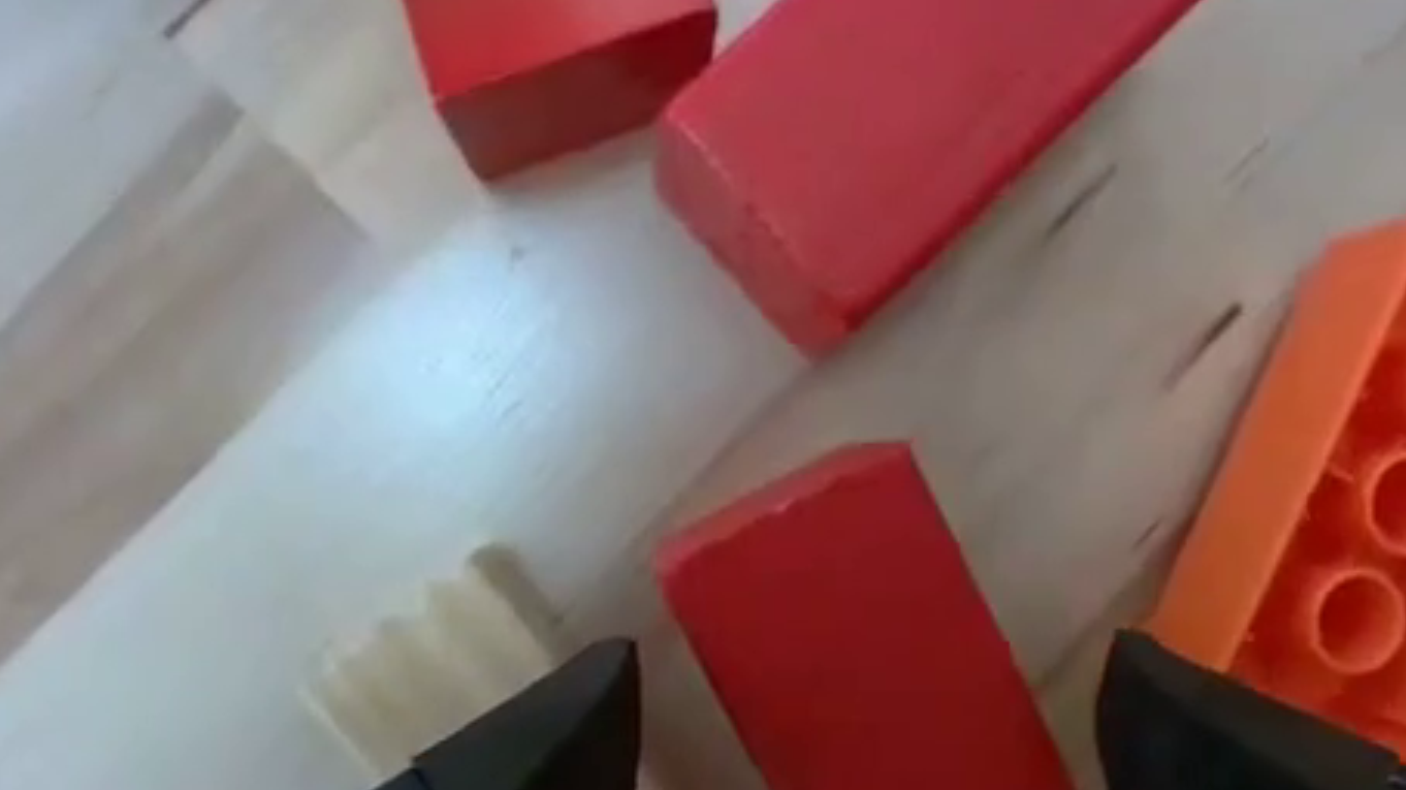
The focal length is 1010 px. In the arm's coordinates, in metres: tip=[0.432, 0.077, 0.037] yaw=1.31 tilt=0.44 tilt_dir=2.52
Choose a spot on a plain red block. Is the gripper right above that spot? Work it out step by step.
Plain red block: pixel (890, 720)
Spot straight below the gripper: (864, 689)
Gap right in the image ≈ 0.002 m
Gap up in the image ≈ -0.003 m
Image right, in the arm's axes = (cos(yaw), sin(yaw)) = (cos(1.31), sin(1.31)) = (0.258, 0.966)
Image up, in the arm's axes = (-sin(yaw), cos(yaw)) = (-0.966, 0.258)
Move = gap right × image right + gap up × image up = 0.002 × (0.258, 0.966) + (-0.003) × (-0.966, 0.258) = (0.003, 0.001) m
Goal = tip + move = (0.432, 0.077) + (0.003, 0.001) = (0.435, 0.078) m
Length of the move = √(0.003² + 0.001²) = 0.003 m
Lined up (within 0.02 m)? 0.003 < 0.02, so yes
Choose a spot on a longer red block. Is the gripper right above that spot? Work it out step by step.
Longer red block: pixel (933, 88)
Spot straight below the gripper: (864, 689)
Gap right in the image ≈ 0.005 m
Gap up in the image ≈ 0.062 m
Image right, in the arm's axes = (cos(yaw), sin(yaw)) = (cos(1.31), sin(1.31)) = (0.258, 0.966)
Image up, in the arm's axes = (-sin(yaw), cos(yaw)) = (-0.966, 0.258)
Move = gap right × image right + gap up × image up = 0.005 × (0.258, 0.966) + 0.062 × (-0.966, 0.258) = (-0.059, 0.021) m
Goal = tip + move = (0.432, 0.077) + (-0.059, 0.021) = (0.373, 0.098) m
Length of the move = √((-0.059)² + 0.021²) = 0.063 m
Lined up (within 0.02 m)? 0.063 ≥ 0.02, so no
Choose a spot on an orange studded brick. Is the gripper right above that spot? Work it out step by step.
Orange studded brick: pixel (1382, 478)
Spot straight below the gripper: (864, 689)
Gap right in the image ≈ 0.067 m
Gap up in the image ≈ 0.024 m
Image right, in the arm's axes = (cos(yaw), sin(yaw)) = (cos(1.31), sin(1.31)) = (0.258, 0.966)
Image up, in the arm's axes = (-sin(yaw), cos(yaw)) = (-0.966, 0.258)
Move = gap right × image right + gap up × image up = 0.067 × (0.258, 0.966) + 0.024 × (-0.966, 0.258) = (-0.006, 0.071) m
Goal = tip + move = (0.432, 0.077) + (-0.006, 0.071) = (0.426, 0.148) m
Length of the move = √((-0.006)² + 0.071²) = 0.071 m
Lined up (within 0.02 m)? 0.071 ≥ 0.02, so no
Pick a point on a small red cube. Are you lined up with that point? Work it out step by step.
Small red cube: pixel (546, 38)
Spot straight below the gripper: (864, 689)
Gap right in the image ≈ -0.035 m
Gap up in the image ≈ 0.070 m
Image right, in the arm's axes = (cos(yaw), sin(yaw)) = (cos(1.31), sin(1.31)) = (0.258, 0.966)
Image up, in the arm's axes = (-sin(yaw), cos(yaw)) = (-0.966, 0.258)
Move = gap right × image right + gap up × image up = -0.035 × (0.258, 0.966) + 0.070 × (-0.966, 0.258) = (-0.077, -0.016) m
Goal = tip + move = (0.432, 0.077) + (-0.077, -0.016) = (0.355, 0.061) m
Length of the move = √((-0.077)² + (-0.016)²) = 0.079 m
Lined up (within 0.02 m)? 0.079 ≥ 0.02, so no
